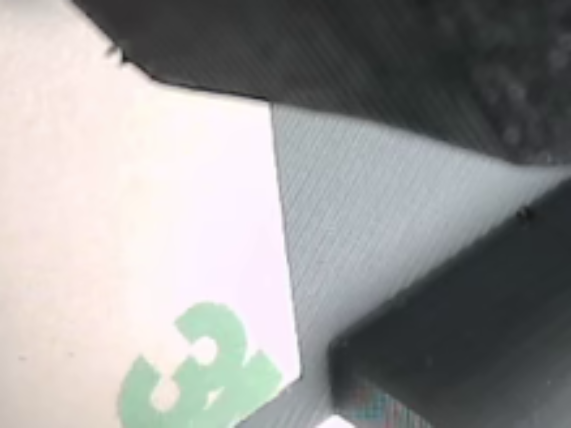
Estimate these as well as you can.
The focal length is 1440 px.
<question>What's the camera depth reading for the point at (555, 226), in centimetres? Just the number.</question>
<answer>12.7</answer>
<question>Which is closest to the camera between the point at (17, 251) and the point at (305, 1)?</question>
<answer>point at (305, 1)</answer>
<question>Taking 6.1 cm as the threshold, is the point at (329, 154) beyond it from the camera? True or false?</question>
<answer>true</answer>
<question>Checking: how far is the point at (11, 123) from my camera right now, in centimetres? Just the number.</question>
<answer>8.2</answer>
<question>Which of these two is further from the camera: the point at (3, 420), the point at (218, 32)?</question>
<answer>point at (3, 420)</answer>
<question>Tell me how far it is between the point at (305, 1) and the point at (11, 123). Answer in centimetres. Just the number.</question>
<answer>3.1</answer>
